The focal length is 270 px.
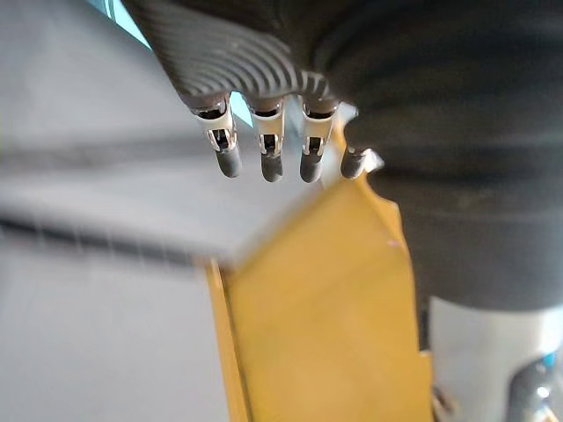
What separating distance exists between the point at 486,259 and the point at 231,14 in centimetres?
7.5

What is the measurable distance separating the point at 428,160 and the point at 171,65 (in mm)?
79

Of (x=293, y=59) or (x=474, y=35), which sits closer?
(x=474, y=35)

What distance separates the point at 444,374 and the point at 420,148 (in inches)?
2.14

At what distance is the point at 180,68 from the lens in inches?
3.22

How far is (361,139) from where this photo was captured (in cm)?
6.4

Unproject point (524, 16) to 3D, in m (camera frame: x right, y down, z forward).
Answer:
(0.034, -0.029, 0.037)

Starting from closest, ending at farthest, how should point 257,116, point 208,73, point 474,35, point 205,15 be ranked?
point 474,35
point 205,15
point 208,73
point 257,116

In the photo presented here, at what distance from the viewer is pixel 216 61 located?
7.7 centimetres

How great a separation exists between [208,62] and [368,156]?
3.53 inches

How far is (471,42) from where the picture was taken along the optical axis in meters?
0.040

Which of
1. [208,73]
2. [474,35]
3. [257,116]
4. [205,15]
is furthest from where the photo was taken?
[257,116]

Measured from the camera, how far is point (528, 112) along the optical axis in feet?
0.132

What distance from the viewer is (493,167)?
4.5 cm

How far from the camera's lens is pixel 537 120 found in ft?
0.132

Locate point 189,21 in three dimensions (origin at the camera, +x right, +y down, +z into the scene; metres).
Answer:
(-0.024, -0.048, 0.064)

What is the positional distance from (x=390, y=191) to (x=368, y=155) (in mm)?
81

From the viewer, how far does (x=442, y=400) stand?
2.57 inches

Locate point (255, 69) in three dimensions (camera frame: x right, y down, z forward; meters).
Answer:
(-0.010, -0.044, 0.078)

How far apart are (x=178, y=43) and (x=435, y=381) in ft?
0.369

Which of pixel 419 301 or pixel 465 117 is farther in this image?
pixel 419 301

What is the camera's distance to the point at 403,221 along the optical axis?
6.1cm
